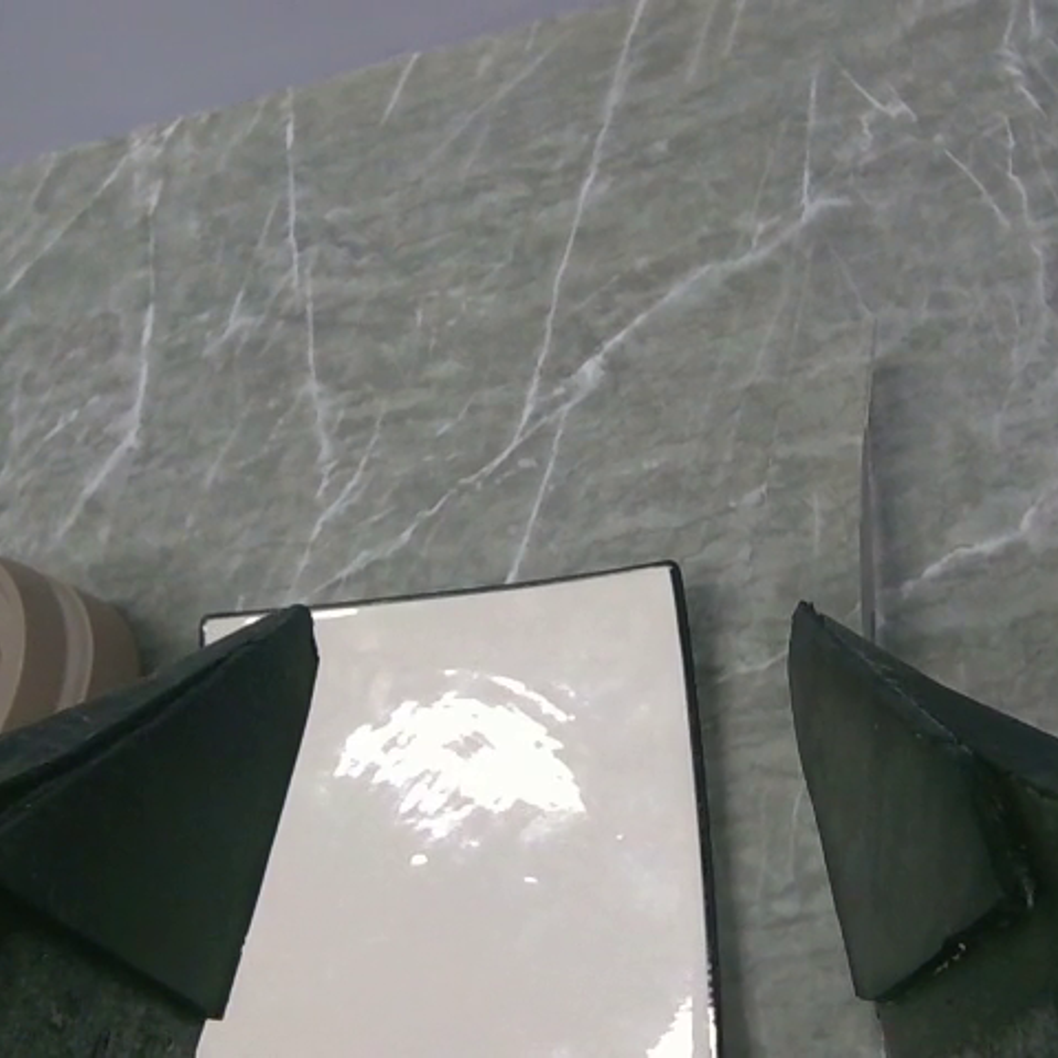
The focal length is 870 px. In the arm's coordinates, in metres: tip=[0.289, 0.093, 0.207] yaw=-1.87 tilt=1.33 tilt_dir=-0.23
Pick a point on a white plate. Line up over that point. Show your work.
White plate: pixel (483, 891)
Where the gripper would land: (718, 794)
Gap right in the image ≈ -0.086 m
Gap up in the image ≈ -0.034 m
Image right, in the arm's axes = (cos(yaw), sin(yaw)) = (cos(-1.87), sin(-1.87)) = (-0.295, -0.956)
Image up, in the arm's axes = (-sin(yaw), cos(yaw)) = (0.956, -0.295)
Move = gap right · image right + gap up · image up = -0.086 · (-0.295, -0.956) + (-0.034) · (0.956, -0.295) = (-0.007, 0.092) m
New position = tip + move = (0.289, 0.093) + (-0.007, 0.092) = (0.282, 0.185) m
Length of the move = √((-0.007)² + 0.092²) = 0.092 m
Lined up to begin with (within 0.02 m)? 0.092 ≥ 0.02, so no
